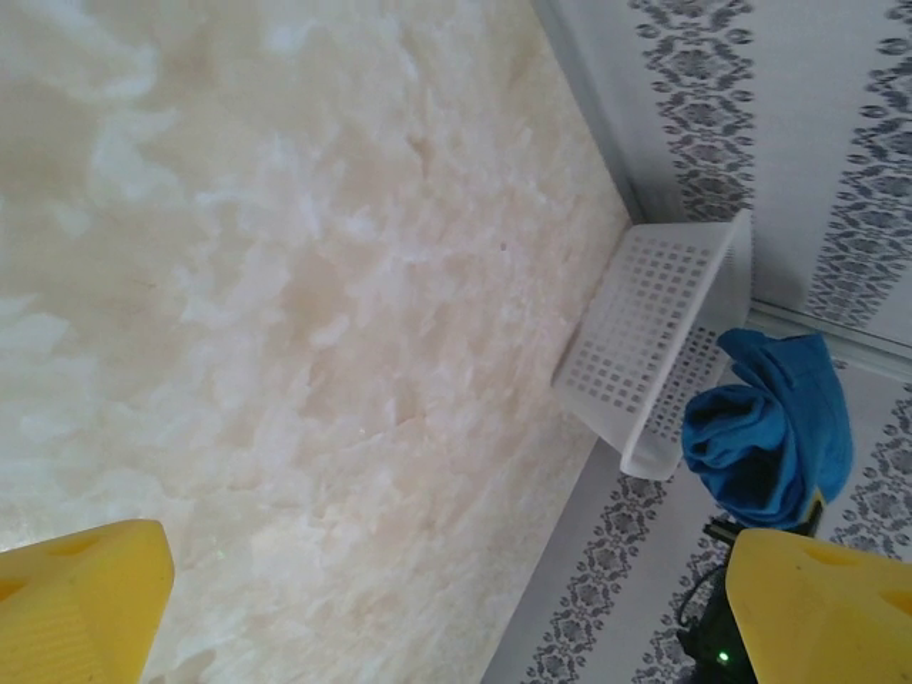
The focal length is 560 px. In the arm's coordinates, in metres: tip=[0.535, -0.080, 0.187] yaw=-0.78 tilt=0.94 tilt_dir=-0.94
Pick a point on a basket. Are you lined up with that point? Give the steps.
Basket: at (641, 355)
Where the gripper would land, going straight down: (33, 281)
Gap right in the picture ≈ 0.389 m
Gap up in the picture ≈ -0.204 m
Picture right, in the arm's axes = (cos(yaw), sin(yaw)) = (cos(-0.78), sin(-0.78)) = (0.711, -0.703)
Picture up, in the arm's axes = (-sin(yaw), cos(yaw)) = (0.703, 0.711)
Move = gap right × picture right + gap up × picture up = 0.389 × (0.711, -0.703) + (-0.204) × (0.703, 0.711) = (0.133, -0.419) m
Target = tip + move = (0.535, -0.080) + (0.133, -0.419) = (0.668, -0.499) m
Distance to move = √(0.133² + (-0.419)²) = 0.440 m
Lined up (within 0.02 m)? 0.440 ≥ 0.02, so no
